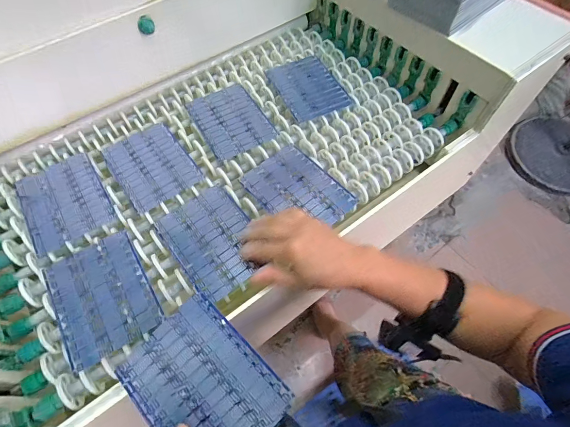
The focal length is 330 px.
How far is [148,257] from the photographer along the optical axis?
0.431m

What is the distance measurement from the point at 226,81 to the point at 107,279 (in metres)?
0.401

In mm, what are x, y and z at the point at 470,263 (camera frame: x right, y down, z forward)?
(797, 216, 1405)

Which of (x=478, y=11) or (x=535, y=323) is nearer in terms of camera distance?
(x=535, y=323)

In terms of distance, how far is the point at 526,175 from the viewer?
158.6 cm

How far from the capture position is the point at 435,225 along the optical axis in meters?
1.474

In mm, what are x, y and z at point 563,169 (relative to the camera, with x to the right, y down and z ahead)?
(1251, -200, 1467)

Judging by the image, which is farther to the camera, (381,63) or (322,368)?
(322,368)

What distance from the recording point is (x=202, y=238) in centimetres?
43.2

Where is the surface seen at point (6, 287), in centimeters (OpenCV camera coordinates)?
(-37.5, 9.9, 43.8)

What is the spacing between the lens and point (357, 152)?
0.522 metres

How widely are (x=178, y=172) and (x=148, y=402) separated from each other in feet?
0.985

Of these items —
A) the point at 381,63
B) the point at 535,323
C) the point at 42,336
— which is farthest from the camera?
the point at 381,63

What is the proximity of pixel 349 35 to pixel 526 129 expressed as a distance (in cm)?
143.9

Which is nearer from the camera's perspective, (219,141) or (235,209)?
(235,209)

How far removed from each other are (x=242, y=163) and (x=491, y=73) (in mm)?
389

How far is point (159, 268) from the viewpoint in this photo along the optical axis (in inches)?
16.51

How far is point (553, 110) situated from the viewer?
1.545 meters

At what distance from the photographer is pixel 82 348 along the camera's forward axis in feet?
1.208

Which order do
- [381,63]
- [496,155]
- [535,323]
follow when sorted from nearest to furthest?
[535,323] → [381,63] → [496,155]

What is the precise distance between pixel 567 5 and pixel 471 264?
1.102 m

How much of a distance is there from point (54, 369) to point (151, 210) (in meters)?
0.214

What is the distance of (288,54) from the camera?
63.6 cm
